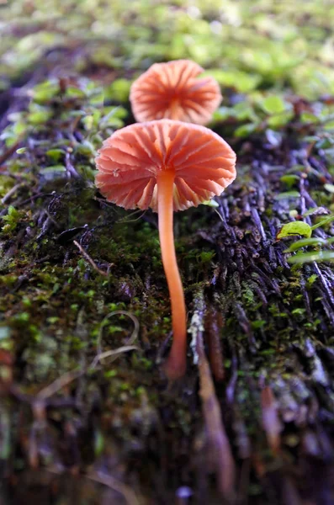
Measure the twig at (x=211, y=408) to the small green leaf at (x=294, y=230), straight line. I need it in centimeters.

3.1 cm

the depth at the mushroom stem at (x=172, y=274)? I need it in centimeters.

7.0 cm

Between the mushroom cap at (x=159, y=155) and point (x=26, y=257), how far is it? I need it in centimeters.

2.5 cm

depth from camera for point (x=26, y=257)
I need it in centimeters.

7.3 cm

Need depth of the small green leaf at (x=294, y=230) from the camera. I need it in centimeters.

7.6 cm

